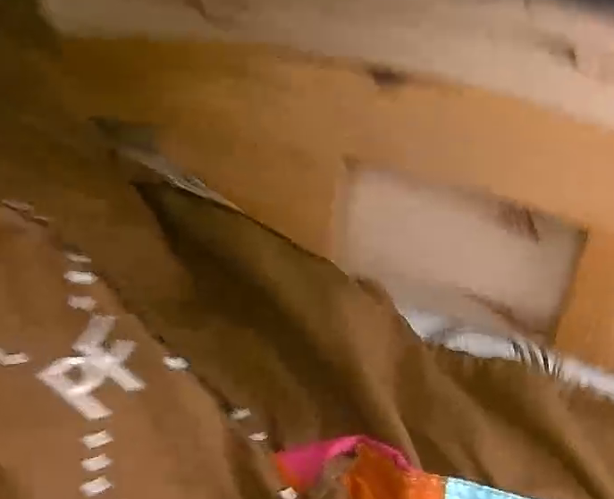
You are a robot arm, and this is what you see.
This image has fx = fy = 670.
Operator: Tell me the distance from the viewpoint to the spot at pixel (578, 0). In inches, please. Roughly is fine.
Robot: 12 inches
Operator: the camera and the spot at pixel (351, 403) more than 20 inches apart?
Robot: no
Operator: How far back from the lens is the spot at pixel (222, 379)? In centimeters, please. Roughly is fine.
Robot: 22 centimeters
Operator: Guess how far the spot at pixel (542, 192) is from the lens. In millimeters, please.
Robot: 345 millimeters
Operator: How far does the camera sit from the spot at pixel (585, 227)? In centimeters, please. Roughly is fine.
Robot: 34 centimeters
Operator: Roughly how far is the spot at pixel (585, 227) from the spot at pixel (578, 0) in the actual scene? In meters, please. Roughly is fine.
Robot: 0.12 meters
